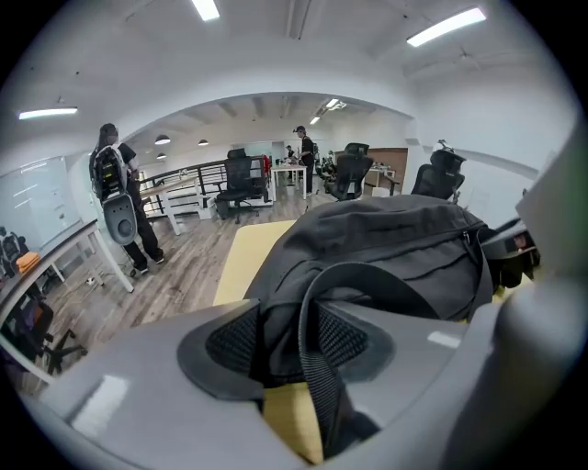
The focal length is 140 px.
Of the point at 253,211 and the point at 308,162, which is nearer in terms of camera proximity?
the point at 253,211

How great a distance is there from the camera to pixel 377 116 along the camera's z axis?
3.44 m

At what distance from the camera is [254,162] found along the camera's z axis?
8.172 feet

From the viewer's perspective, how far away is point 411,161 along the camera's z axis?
8.745 ft

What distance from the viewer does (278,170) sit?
111.37 inches

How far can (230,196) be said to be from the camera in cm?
200.3

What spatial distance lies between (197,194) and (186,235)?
103.1 centimetres

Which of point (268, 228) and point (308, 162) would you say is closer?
point (268, 228)

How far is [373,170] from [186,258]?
470.4cm

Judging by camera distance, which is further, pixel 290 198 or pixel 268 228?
pixel 290 198

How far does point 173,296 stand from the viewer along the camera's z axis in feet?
3.03

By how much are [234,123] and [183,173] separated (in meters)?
3.89

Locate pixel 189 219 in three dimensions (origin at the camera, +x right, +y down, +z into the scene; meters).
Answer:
(-2.009, -0.259, 2.406)

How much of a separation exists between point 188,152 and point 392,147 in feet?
24.05

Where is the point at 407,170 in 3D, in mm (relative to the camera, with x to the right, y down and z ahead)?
(3105, -1667, 2852)

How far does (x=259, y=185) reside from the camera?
8.827 feet

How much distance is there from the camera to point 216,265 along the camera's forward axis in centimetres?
127.5
